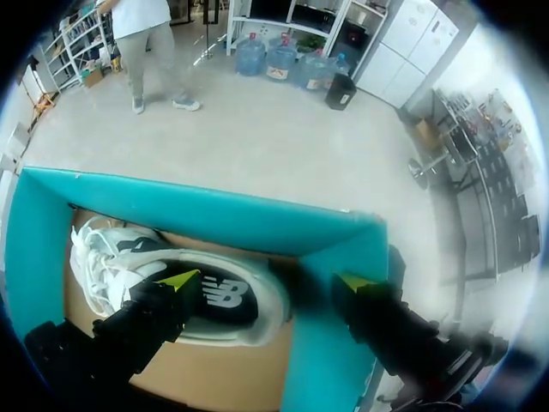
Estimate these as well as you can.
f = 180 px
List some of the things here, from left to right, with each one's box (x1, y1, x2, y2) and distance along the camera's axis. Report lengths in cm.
white sneaker: [172, 95, 202, 112]; 119.9 cm
blue water jug: [266, 38, 297, 82]; 130.2 cm
blue water jug: [296, 50, 329, 91]; 135.7 cm
blue water jug: [324, 53, 350, 89]; 130.8 cm
black trash bin: [325, 73, 357, 111]; 130.7 cm

